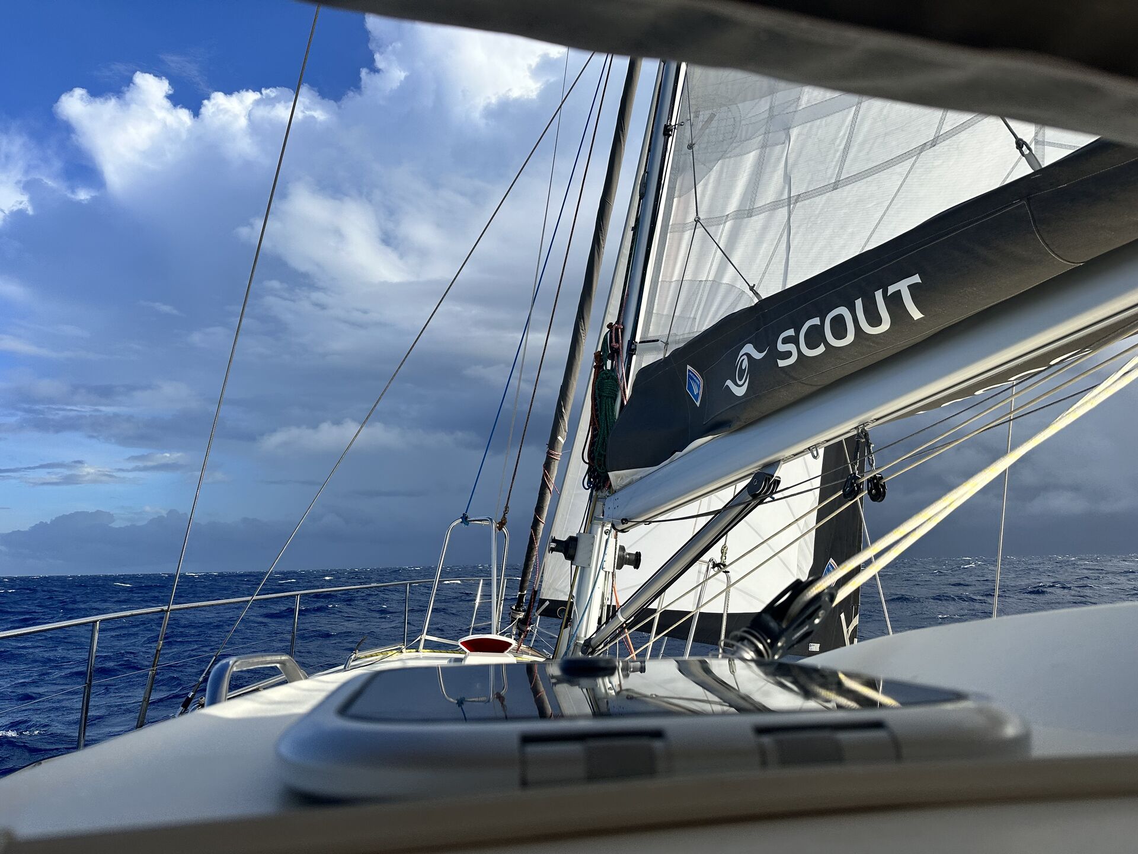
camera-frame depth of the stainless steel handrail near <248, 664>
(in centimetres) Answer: I'd estimate 319.3 centimetres.
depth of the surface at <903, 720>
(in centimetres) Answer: I'd estimate 222.8 centimetres.
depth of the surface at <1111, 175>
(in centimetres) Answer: I'd estimate 286.8 centimetres.
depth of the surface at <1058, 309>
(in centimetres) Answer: I'd estimate 304.5 centimetres.
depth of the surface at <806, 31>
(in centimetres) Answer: I'd estimate 181.0 centimetres.
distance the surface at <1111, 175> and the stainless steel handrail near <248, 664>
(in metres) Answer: They're about 3.145 metres apart.
